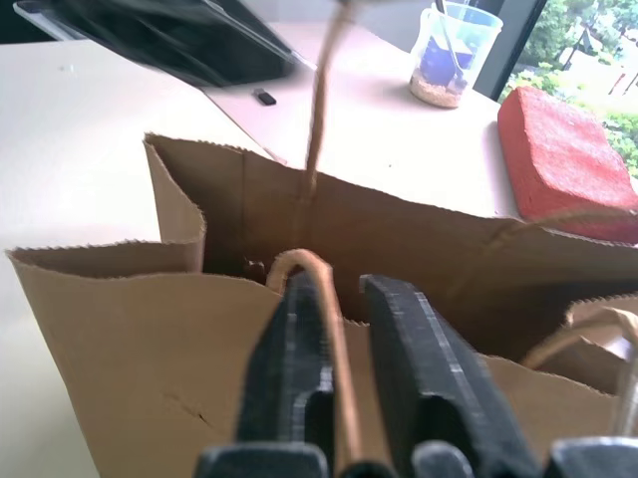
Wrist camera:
Prompt: Find the real distance, not the image one, between pixel 536,433 and pixel 360,73. I need it in m.
Response: 0.565

Prompt: Tell me the distance between pixel 417,85 and pixel 116,449. I need it in m.
Response: 0.551

Prompt: What distance is pixel 198,173 from the camera at (m)?
Response: 0.128

Prompt: Could you estimate how far pixel 477,172 is from the camera (m)?
Response: 0.435

Prompt: What's the depth to pixel 451,352 (m)?
Response: 0.066

